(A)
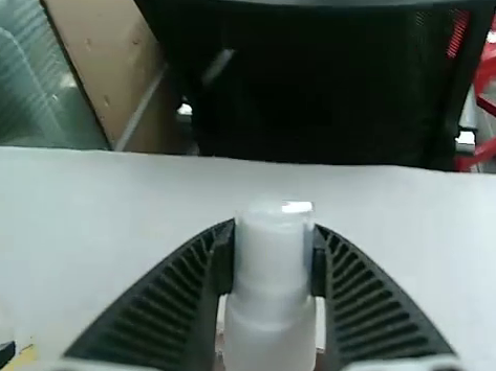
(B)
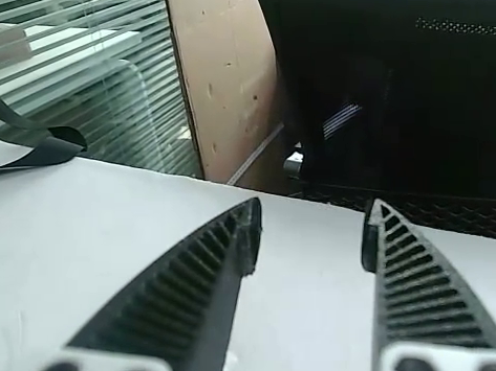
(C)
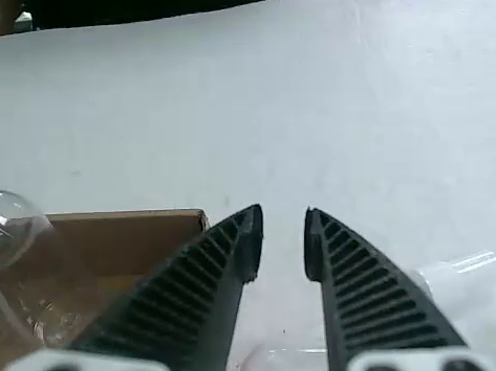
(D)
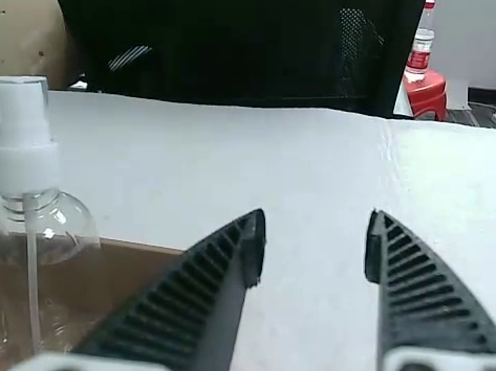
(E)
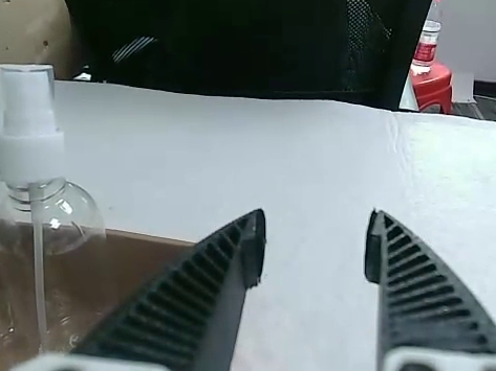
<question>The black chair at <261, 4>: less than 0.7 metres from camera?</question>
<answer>Yes</answer>
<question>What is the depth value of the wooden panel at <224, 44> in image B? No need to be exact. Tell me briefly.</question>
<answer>It's 1.19 metres away.</answer>
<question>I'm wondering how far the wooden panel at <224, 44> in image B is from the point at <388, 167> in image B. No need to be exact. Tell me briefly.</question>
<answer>0.74 metres</answer>
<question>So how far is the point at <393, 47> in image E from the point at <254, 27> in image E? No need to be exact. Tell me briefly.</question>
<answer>About 0.17 metres.</answer>
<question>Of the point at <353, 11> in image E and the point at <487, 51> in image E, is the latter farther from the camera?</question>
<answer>Yes</answer>
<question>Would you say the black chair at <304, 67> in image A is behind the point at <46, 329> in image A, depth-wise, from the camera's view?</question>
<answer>Yes</answer>
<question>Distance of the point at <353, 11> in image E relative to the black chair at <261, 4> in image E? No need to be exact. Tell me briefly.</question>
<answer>Just about 0.10 metres.</answer>
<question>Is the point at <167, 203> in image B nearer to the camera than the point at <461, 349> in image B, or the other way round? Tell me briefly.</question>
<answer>Going with the point at <461, 349> in image B.</answer>
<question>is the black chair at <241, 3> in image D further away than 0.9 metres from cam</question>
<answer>No</answer>
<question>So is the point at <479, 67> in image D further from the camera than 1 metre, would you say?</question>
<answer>Yes</answer>
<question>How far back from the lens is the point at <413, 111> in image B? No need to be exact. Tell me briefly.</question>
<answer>It's roughly 0.49 metres from the lens.</answer>
